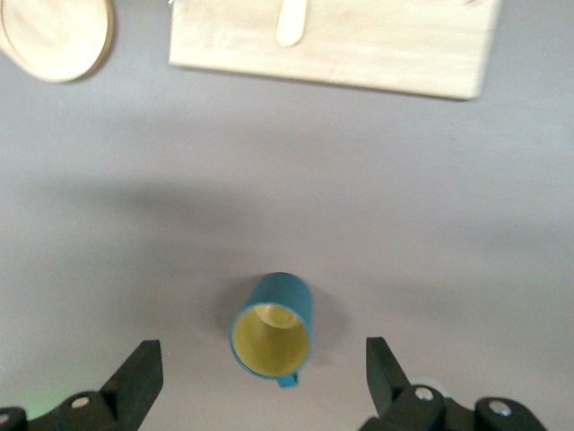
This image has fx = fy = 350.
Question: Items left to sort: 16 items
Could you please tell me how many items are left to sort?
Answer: 16 items

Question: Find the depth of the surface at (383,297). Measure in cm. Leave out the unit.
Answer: 41.9

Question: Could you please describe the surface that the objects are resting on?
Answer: A plain, light grey surface.

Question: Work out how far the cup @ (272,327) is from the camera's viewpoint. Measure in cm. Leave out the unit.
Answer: 41.9

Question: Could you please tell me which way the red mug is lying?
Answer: The mug is blue, not red.

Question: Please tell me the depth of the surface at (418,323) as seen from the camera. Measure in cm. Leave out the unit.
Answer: 42.0

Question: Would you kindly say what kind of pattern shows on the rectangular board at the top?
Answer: A light wood grain.

